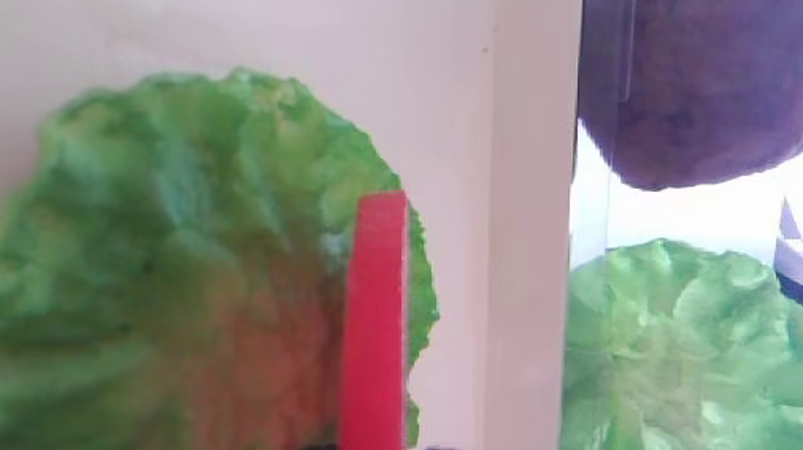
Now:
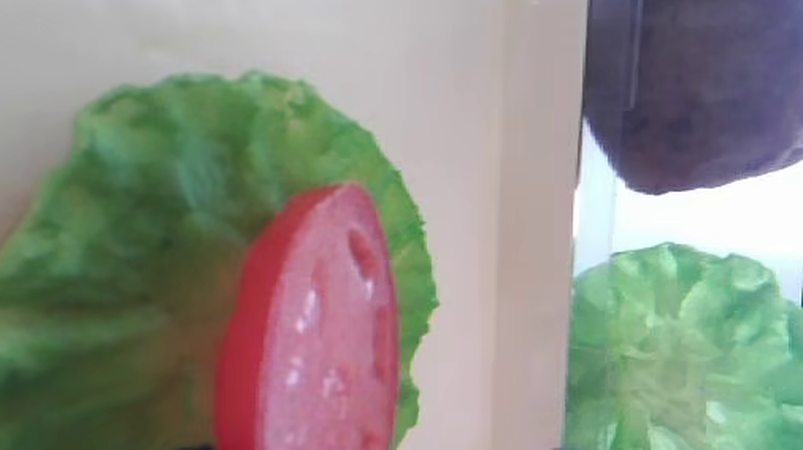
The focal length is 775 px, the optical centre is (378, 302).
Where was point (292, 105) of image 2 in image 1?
[283, 105]
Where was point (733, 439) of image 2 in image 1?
[730, 440]
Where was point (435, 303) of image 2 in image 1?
[436, 316]
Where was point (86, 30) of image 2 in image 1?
[48, 24]
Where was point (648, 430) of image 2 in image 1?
[641, 431]
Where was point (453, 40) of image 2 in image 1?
[444, 30]
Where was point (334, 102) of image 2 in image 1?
[322, 99]
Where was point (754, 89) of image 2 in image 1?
[760, 81]
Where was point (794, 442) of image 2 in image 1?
[792, 444]
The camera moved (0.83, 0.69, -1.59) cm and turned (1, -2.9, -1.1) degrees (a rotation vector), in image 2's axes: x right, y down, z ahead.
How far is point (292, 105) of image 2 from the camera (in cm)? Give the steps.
Same point in image 1: (283, 105)
Lens distortion: small
Without the rotation = (283, 105) rotated by (-1, 2.9, 1.1) degrees = (327, 119)
Disparity in x = 327 - 292 = 35 px
Pixels from centre = 327 - 378 = -51 px
Depth = (focal length * move right - pixels from centre * move ahead) / disparity = (775 * 0.83 - (-51) * (-1.59)) / 35 = (643.25 - 81.09) / 35 = 562.16 / 35 = 16.1 cm
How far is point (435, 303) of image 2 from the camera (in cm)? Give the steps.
Same point in image 1: (436, 316)
Lens distortion: small
Without the rotation = (436, 316) rotated by (-1, 2.9, 1.1) degrees = (475, 331)
Disparity in x = 475 - 435 = 40 px
Pixels from centre = 475 - 378 = 97 px
Depth = (focal length * move right - pixels from centre * move ahead) / disparity = (775 * 0.83 - 97 * (-1.59)) / 40 = (643.25 - (-154.23)) / 40 = 797.48 / 40 = 19.9 cm
